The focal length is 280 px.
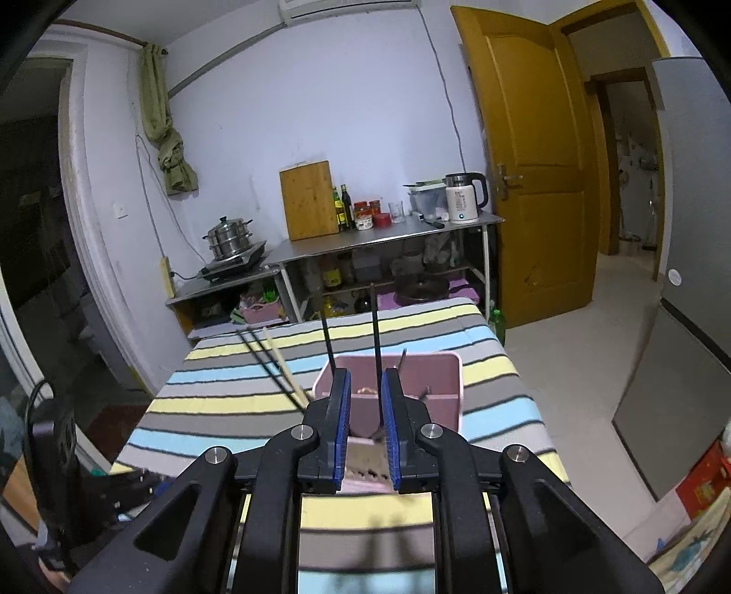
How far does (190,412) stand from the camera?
1.536 feet

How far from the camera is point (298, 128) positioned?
1407 millimetres

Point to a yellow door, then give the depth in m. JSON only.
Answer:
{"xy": [539, 182], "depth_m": 1.203}

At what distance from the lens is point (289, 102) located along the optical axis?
1327 mm

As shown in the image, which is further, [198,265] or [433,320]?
[198,265]

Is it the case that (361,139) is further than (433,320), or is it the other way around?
(361,139)

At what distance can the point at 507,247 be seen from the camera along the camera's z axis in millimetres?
1363

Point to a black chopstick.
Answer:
(375,329)

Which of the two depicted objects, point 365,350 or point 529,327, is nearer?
point 365,350

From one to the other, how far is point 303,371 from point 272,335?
0.203 metres

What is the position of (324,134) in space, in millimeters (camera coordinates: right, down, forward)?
(-226, -1011, 1429)

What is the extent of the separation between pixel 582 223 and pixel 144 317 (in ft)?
8.473

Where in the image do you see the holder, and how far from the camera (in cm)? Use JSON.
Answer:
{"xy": [438, 379], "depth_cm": 29.2}

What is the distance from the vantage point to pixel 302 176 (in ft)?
4.926

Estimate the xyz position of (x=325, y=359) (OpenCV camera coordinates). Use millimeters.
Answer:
(-75, 107, 556)

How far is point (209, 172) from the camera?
1478 mm

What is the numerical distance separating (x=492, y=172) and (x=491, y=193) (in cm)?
13.5

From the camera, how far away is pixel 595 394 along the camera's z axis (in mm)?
964

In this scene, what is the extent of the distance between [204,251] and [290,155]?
33.63 inches

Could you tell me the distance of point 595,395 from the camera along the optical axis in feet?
3.138
